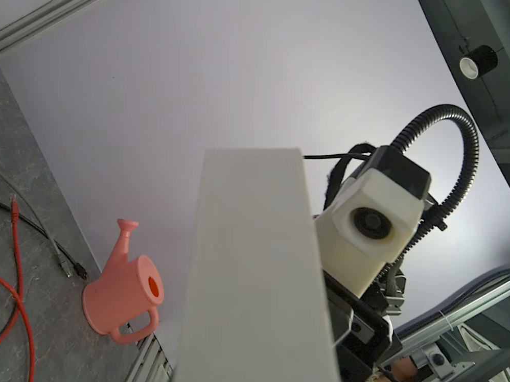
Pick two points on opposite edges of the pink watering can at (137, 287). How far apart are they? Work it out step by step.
Real span: about 12.7 cm
Edges: (102, 270), (163, 300)
Span in pixels = sqrt((163 - 102)^2 + (300 - 270)^2) = 68 px
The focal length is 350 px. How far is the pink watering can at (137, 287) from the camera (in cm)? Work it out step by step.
Distance = focal length * real span / span in pixels = 350 * 12.7 / 68 = 65.4 cm
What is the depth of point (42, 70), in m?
0.804
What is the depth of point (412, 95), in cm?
83.7
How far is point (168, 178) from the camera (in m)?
0.822
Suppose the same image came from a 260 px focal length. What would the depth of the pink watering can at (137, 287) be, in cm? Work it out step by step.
Distance = focal length * real span / span in pixels = 260 * 12.7 / 68 = 48.6 cm
